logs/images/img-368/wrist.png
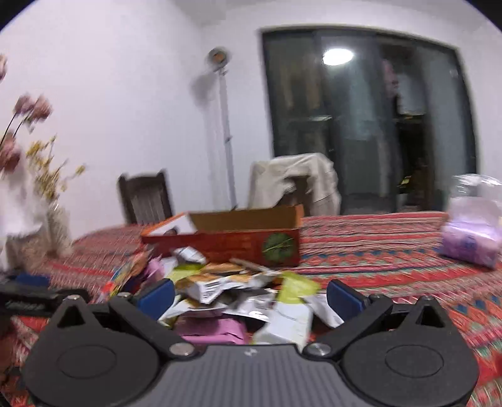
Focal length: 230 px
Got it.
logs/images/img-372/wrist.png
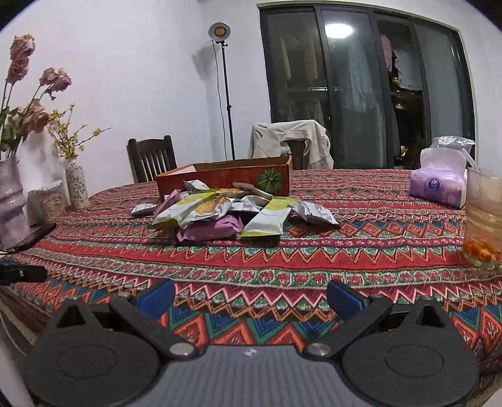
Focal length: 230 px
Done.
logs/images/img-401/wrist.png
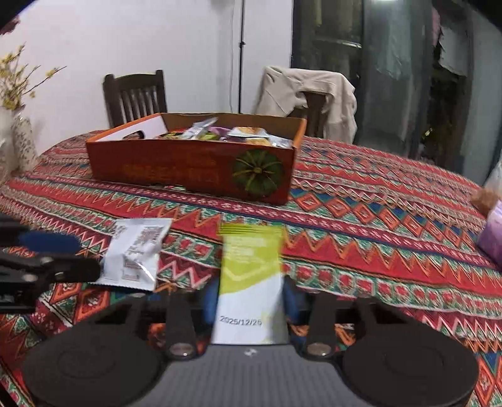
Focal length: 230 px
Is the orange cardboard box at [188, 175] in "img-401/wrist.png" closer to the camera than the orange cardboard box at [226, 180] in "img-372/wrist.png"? yes
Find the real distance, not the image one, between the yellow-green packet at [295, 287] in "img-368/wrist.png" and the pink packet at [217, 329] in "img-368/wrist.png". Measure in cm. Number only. 12.0
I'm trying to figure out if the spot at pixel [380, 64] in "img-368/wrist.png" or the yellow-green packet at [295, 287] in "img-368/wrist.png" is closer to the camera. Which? yellow-green packet at [295, 287] in "img-368/wrist.png"
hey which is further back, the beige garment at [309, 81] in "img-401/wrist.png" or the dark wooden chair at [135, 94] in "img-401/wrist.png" beige garment
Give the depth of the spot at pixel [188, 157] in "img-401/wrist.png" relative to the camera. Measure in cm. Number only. 26.0
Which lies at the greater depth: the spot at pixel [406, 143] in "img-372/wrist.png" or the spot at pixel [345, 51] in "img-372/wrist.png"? spot at pixel [406, 143] in "img-372/wrist.png"
